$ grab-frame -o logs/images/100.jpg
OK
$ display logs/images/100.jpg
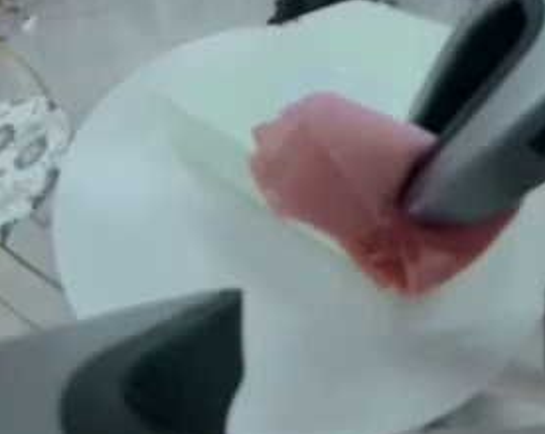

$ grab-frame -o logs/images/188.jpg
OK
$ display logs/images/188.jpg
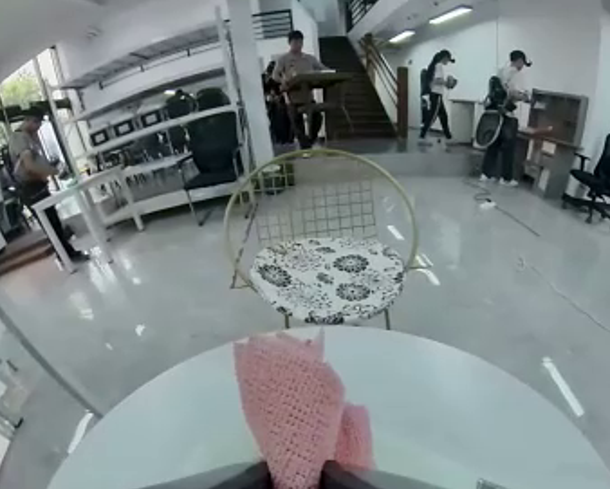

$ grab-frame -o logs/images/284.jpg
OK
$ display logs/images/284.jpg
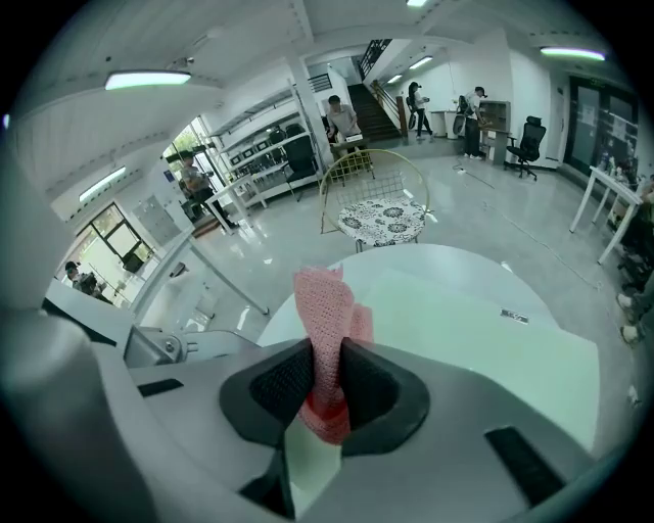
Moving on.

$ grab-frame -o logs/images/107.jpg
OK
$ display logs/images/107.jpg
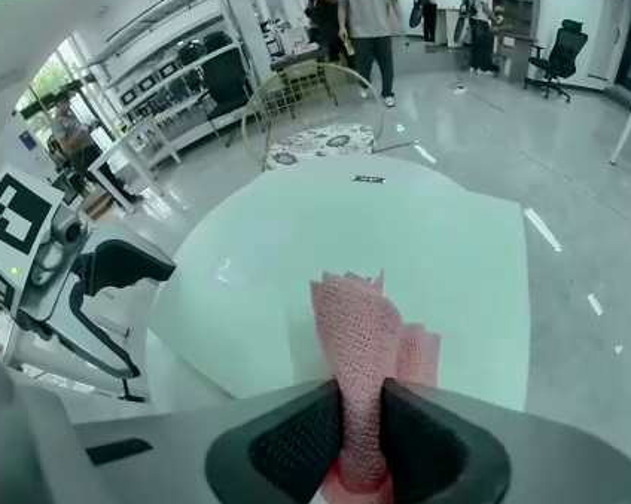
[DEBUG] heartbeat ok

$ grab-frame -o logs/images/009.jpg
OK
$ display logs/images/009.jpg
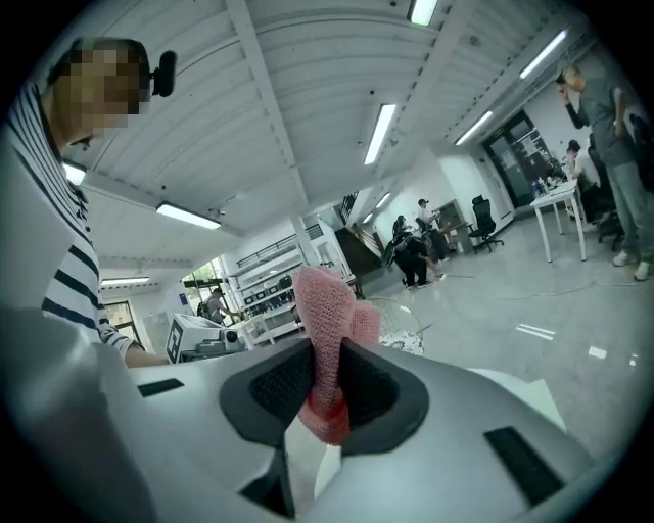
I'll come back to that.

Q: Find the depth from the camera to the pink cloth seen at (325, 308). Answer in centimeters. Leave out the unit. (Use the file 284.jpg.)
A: 10.0
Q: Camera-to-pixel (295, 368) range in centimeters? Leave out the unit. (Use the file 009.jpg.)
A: 8.0
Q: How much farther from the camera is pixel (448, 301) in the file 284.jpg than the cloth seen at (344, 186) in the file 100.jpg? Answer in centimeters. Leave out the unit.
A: 3.0
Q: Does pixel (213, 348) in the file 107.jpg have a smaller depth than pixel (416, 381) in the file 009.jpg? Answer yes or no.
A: No
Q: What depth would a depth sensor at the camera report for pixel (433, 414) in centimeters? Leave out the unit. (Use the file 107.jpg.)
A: 5.8
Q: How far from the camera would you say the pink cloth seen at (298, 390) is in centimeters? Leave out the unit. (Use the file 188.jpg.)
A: 9.0
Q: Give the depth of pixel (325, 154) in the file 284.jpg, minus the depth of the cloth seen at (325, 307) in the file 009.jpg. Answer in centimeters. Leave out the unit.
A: 254.4
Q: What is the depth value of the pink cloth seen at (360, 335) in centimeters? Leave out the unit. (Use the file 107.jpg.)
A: 9.6
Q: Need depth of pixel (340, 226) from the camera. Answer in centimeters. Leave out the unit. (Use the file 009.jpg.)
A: 523.1
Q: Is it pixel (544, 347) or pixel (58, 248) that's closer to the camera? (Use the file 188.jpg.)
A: pixel (544, 347)
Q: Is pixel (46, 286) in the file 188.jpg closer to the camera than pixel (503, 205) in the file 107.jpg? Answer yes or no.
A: No
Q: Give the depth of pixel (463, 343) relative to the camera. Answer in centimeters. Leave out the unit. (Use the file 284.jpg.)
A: 10.5
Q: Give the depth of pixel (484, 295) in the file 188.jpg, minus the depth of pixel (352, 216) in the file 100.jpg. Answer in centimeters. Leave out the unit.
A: 120.1
